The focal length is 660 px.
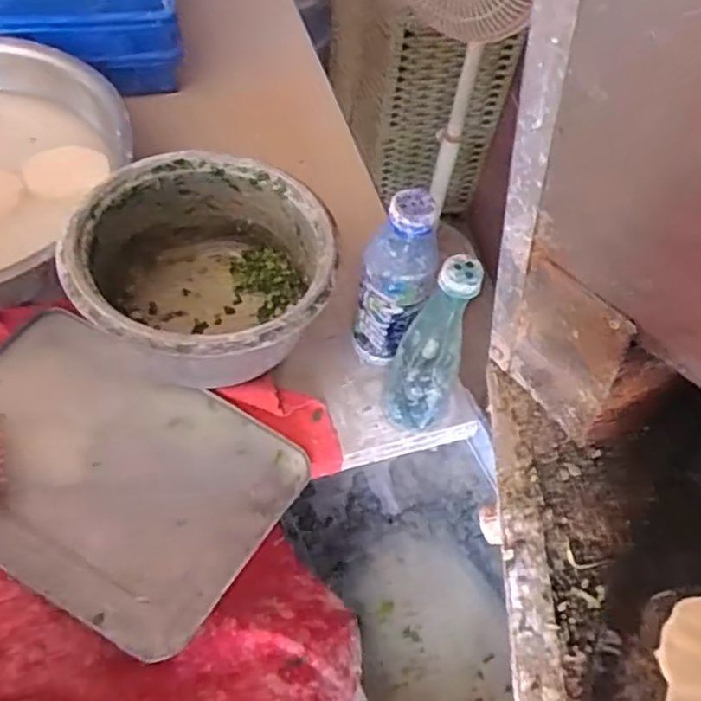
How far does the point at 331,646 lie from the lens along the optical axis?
2.004 feet

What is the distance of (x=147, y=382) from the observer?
0.679 meters

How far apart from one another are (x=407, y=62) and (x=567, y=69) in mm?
1158

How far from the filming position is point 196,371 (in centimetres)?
63.9

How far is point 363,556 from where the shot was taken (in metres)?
0.883

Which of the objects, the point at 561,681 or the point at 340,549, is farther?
the point at 340,549

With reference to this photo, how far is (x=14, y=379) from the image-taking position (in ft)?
2.227

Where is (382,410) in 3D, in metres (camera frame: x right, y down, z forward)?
(0.034, 0.063, 0.689)

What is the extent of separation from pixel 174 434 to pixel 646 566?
1.431 ft

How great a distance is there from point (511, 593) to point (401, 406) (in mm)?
203

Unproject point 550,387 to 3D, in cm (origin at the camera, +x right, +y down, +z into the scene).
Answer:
(17.1, 3.1, 56.4)

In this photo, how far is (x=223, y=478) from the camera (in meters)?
0.636

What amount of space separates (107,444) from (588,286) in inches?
18.64

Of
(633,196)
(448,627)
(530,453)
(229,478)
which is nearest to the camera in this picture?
(633,196)

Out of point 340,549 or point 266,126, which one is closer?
point 340,549

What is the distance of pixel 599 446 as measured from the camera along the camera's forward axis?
565 millimetres

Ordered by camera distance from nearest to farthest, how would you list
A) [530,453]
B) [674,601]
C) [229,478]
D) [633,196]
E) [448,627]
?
[633,196], [674,601], [530,453], [229,478], [448,627]

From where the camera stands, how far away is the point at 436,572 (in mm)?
877

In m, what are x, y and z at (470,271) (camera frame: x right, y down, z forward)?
(0.092, -0.061, 0.507)

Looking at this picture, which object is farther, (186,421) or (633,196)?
(186,421)

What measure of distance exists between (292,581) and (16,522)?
27.0cm

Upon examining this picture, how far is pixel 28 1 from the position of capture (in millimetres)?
988

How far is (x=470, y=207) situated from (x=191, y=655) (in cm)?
147.8
